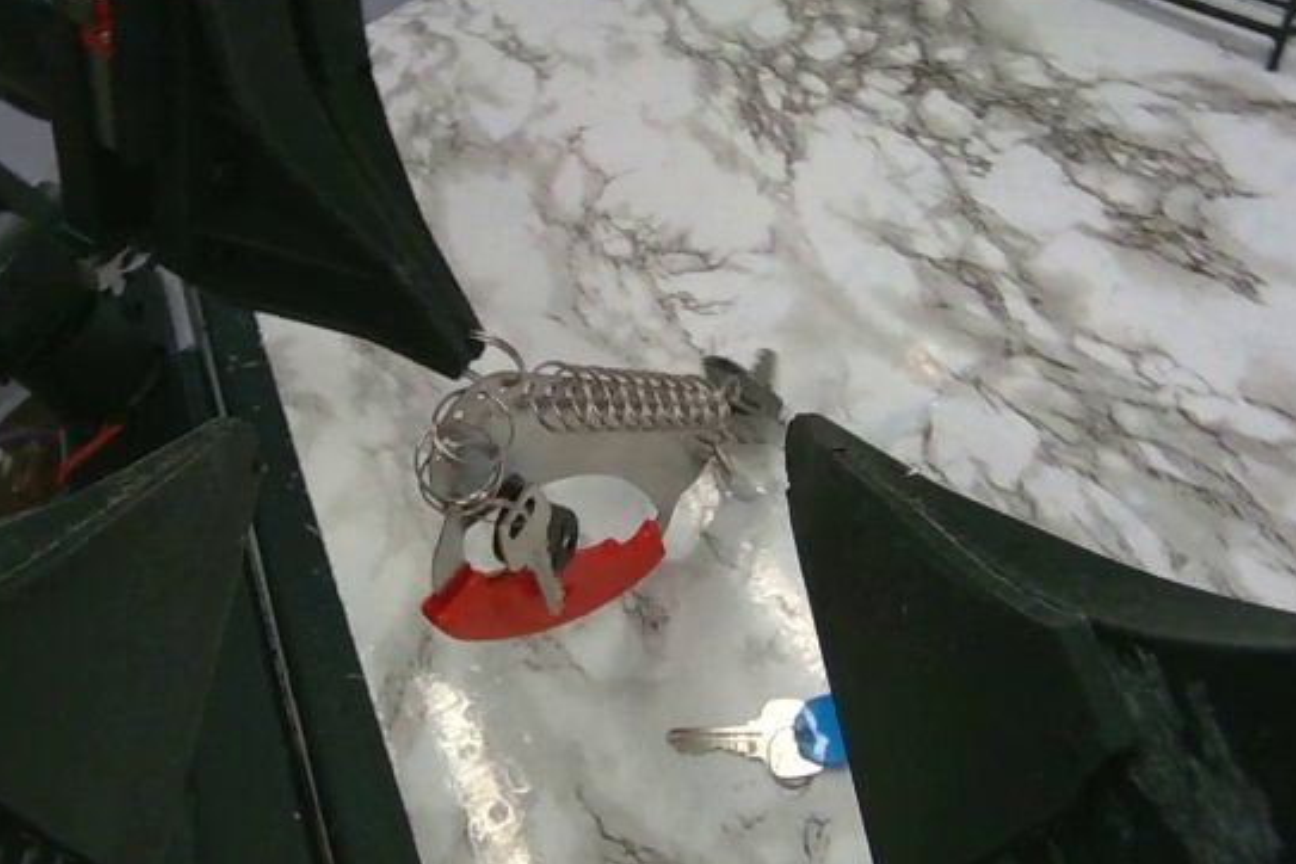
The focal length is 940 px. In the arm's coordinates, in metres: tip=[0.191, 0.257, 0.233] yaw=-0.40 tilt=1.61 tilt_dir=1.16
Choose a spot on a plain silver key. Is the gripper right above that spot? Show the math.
Plain silver key: at (767, 741)
Where the gripper would land: (731, 812)
Gap right in the image ≈ 0.015 m
Gap up in the image ≈ 0.021 m
Image right, in the arm's axes = (cos(yaw), sin(yaw)) = (cos(-0.40), sin(-0.40)) = (0.921, -0.389)
Image up, in the arm's axes = (-sin(yaw), cos(yaw)) = (0.389, 0.921)
Move = gap right × image right + gap up × image up = 0.015 × (0.921, -0.389) + 0.021 × (0.389, 0.921) = (0.022, 0.014) m
Goal = tip + move = (0.191, 0.257) + (0.022, 0.014) = (0.213, 0.271) m
Distance to move = √(0.022² + 0.014²) = 0.026 m
Lined up (within 0.02 m)? 0.026 ≥ 0.02, so no
